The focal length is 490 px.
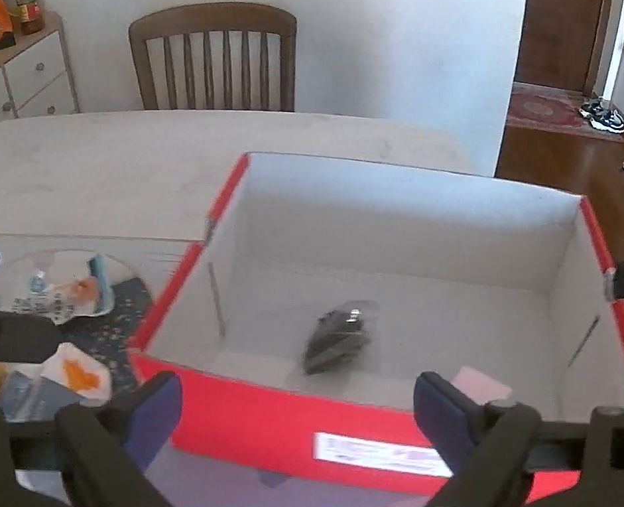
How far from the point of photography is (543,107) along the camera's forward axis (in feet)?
8.56

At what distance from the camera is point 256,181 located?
1.338 ft

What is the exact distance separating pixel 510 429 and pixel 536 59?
320.4cm

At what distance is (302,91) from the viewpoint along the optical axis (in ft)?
4.44

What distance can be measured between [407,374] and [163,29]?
117.7 centimetres

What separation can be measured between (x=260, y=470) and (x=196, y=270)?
0.454ft

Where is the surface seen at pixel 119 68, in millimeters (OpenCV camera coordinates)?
(-571, -555, 1323)

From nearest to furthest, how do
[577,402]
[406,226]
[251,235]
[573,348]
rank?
[577,402], [573,348], [406,226], [251,235]

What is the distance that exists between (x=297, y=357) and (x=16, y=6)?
1.34m

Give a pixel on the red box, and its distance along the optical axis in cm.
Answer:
(245,421), 25.6 cm

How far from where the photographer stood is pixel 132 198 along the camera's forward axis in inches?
21.31

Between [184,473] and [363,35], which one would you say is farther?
[363,35]

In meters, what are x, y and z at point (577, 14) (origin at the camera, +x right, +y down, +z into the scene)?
(1.644, -1.480, 2.463)

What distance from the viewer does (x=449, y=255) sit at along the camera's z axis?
418mm

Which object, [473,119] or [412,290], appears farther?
[473,119]

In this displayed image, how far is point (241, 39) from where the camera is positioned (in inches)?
48.94

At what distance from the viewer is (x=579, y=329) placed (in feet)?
1.05

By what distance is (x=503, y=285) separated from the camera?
426 millimetres
